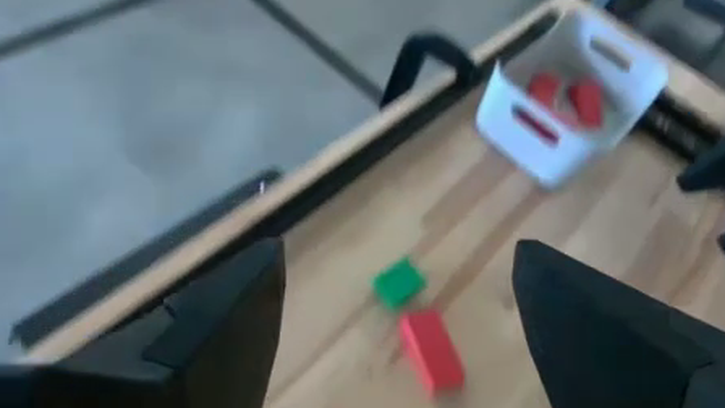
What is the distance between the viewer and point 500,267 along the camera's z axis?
48.7 cm

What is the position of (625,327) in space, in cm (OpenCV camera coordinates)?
(3.6, 1.7, 7.2)

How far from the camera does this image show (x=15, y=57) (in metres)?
1.60

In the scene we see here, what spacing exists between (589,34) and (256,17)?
5.106 ft

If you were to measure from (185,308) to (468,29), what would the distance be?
226.0cm

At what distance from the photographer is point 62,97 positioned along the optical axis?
5.080 ft

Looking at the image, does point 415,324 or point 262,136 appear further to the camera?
point 262,136

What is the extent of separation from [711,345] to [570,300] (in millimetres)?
22

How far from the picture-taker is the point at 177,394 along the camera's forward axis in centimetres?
5.5

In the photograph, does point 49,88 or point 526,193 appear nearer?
point 526,193

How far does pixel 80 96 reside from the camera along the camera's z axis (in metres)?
1.56

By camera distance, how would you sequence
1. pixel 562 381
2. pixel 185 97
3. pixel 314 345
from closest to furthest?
pixel 562 381 → pixel 314 345 → pixel 185 97

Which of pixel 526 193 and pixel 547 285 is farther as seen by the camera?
pixel 526 193

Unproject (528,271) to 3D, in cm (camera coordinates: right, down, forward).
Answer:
(3.2, 1.3, 10.2)

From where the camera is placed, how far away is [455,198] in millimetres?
521

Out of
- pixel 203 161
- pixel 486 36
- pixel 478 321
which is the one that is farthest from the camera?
pixel 486 36

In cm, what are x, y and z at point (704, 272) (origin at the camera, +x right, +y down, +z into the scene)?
(34.9, 7.0, 53.6)

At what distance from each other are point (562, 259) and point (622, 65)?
61.2cm

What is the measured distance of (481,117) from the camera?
56.4cm

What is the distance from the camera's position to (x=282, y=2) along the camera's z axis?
2.01 m

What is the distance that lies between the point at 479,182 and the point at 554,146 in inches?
3.17

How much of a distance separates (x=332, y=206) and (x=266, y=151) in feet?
3.76

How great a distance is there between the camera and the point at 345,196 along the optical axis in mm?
494
